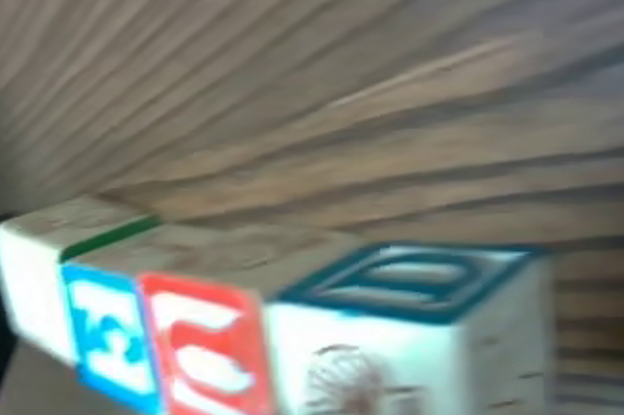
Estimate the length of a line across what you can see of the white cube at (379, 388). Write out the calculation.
Physical size ~ 4.1 cm
Edges: (279, 388), (550, 388)
Apparent size = 550 - 279 = 271 px
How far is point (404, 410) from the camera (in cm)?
7.9
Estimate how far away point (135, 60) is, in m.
0.14
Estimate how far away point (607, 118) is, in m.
0.08
